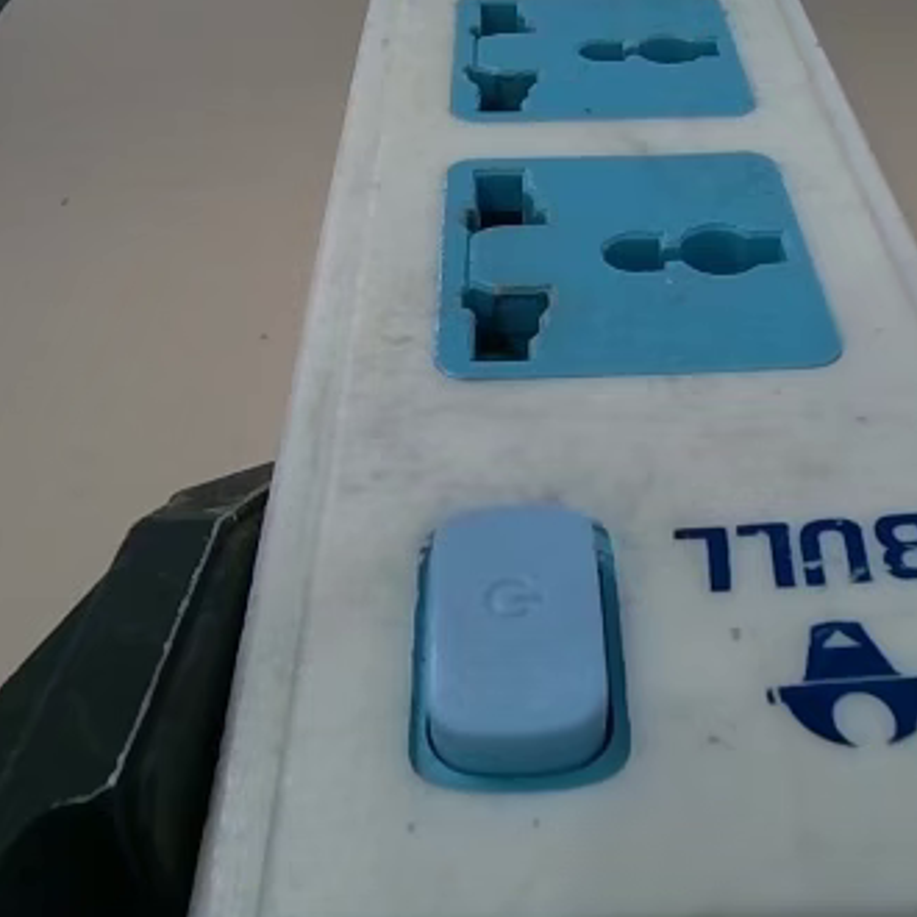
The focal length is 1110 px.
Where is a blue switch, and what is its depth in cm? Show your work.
Pixel: (518, 701)
Edges: (518, 507), (518, 776)
Size in pixels = 776 - 507 = 269 px
Actual size: about 1.6 cm
Depth = focal length * actual size / size in pixels = 1110 * 1.6 / 269 = 6.6 cm
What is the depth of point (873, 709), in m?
0.063
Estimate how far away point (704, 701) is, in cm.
6.3
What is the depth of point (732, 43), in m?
0.122
